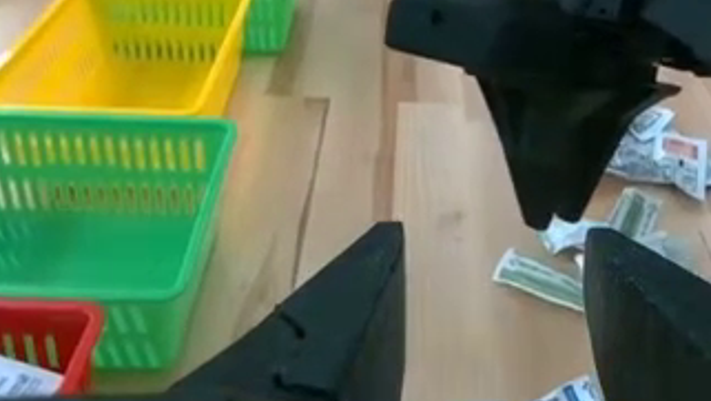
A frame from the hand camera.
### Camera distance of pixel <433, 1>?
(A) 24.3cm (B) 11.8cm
(A)

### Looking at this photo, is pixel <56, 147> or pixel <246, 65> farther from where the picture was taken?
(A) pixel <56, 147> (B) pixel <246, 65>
(B)

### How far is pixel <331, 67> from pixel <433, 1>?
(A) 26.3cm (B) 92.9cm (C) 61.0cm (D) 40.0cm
(A)

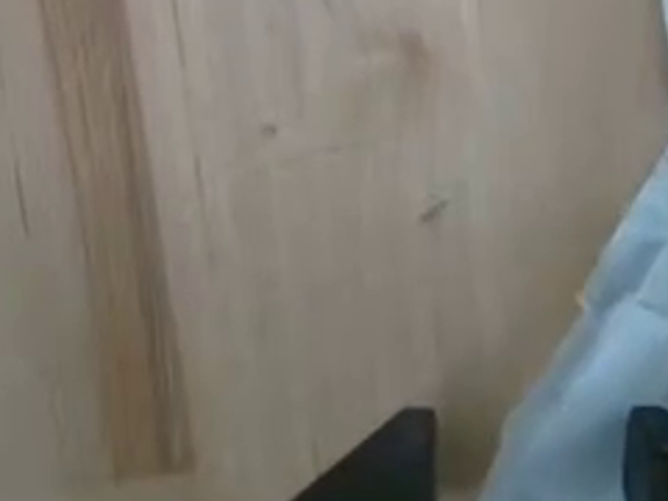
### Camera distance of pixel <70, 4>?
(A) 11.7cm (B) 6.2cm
(A)

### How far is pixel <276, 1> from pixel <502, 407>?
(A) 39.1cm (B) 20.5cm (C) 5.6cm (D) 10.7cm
(C)

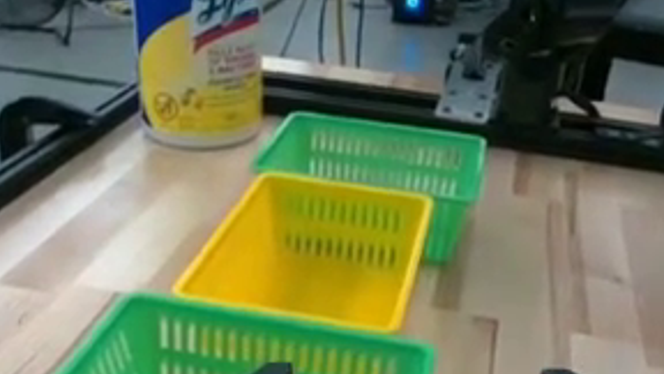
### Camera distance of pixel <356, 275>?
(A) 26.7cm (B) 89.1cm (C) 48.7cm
(C)

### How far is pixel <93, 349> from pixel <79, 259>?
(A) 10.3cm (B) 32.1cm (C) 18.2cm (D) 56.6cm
(C)

